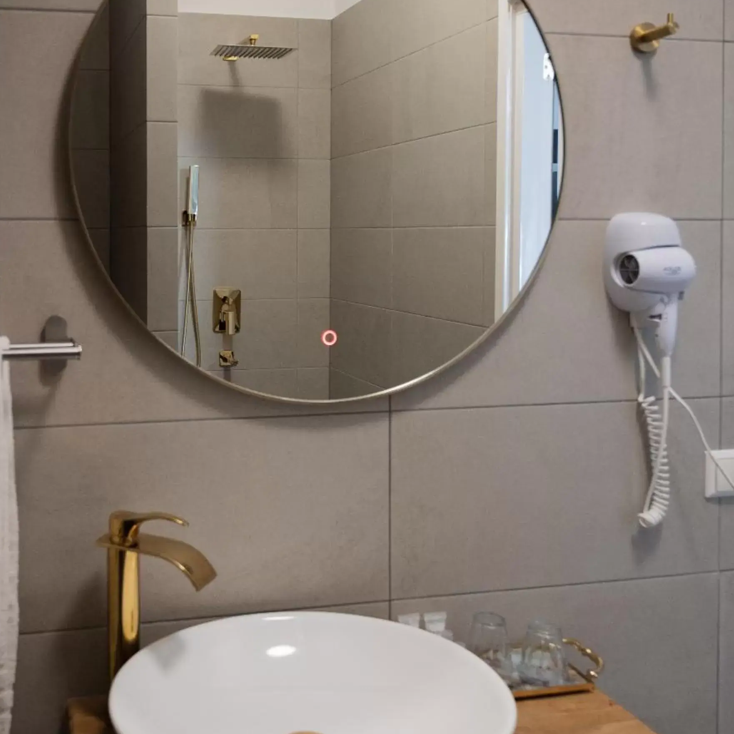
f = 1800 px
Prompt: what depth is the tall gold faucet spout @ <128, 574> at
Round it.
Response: Around 194 centimeters.

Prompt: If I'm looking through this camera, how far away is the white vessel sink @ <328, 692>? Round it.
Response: I'd say 196 centimeters.

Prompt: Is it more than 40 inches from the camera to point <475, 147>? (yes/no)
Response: Yes.

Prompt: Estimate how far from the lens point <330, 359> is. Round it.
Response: 206 centimeters or so.

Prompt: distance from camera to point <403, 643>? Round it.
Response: 200 centimeters, roughly.

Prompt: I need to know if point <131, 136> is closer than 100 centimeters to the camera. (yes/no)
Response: No.

